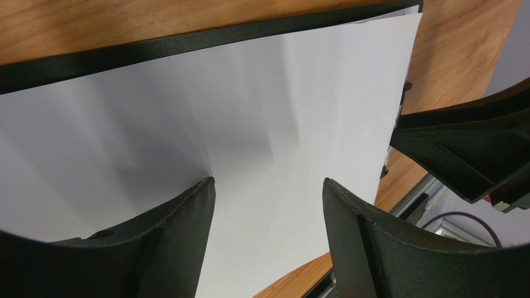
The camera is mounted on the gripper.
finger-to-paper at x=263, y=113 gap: 4.2 centimeters
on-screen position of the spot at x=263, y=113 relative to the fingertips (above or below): above
